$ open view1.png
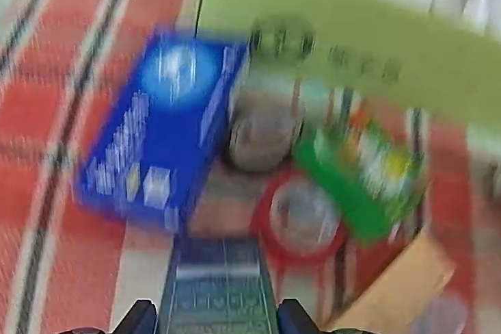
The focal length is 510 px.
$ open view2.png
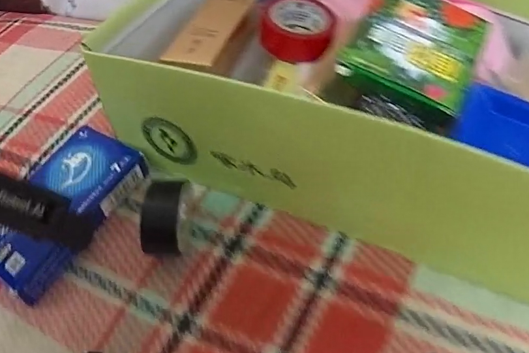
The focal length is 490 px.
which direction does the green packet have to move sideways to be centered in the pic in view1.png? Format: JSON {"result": "left"}
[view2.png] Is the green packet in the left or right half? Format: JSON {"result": "right"}
